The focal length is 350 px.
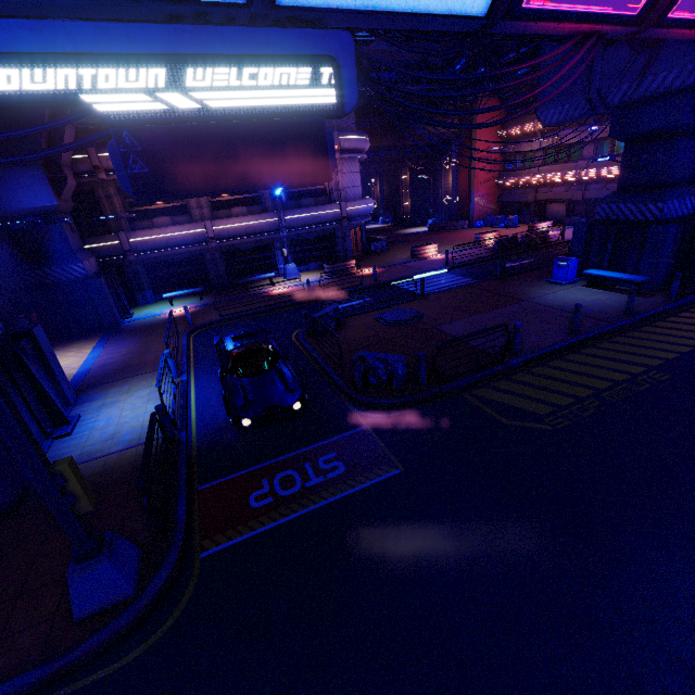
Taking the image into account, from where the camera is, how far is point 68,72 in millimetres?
3533

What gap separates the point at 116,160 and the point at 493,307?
577 inches

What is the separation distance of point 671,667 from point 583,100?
69.4 ft

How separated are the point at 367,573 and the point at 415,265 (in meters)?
22.2

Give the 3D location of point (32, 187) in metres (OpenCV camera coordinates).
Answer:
(-15.06, -7.65, 16.59)

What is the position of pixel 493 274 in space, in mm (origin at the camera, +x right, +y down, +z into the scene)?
(8919, -4476, 21219)

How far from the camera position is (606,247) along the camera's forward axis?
16219 mm

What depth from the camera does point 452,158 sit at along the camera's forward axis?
1505 inches

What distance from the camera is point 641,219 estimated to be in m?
15.1

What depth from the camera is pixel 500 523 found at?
613 cm

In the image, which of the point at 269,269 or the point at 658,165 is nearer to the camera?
the point at 658,165

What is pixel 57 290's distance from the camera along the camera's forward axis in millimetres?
17812

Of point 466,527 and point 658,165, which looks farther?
point 658,165

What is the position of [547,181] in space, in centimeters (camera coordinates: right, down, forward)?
(1931, -1596, 3350)

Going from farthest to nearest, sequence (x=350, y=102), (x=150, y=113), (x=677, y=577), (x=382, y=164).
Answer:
(x=382, y=164) > (x=677, y=577) > (x=350, y=102) > (x=150, y=113)

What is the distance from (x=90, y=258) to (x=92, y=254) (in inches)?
32.3

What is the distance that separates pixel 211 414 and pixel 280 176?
7.99 meters

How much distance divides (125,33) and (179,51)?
502 mm

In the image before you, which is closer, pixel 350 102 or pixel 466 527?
pixel 350 102

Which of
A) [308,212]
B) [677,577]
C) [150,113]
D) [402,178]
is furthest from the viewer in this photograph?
[402,178]

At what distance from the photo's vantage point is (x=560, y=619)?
4742 millimetres

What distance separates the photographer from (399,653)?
4.61 m

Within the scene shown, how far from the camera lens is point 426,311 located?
52.6ft
